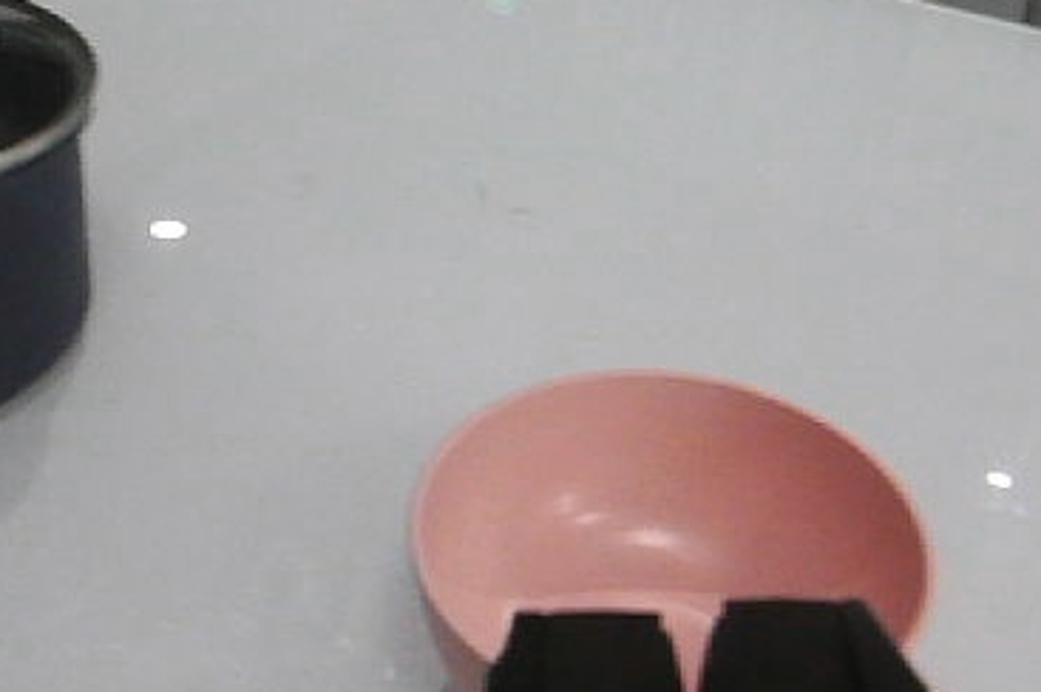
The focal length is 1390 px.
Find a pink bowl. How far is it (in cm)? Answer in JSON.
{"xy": [625, 492], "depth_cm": 40.7}
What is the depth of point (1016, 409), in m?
0.520
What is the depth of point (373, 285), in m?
0.529
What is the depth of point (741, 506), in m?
0.406
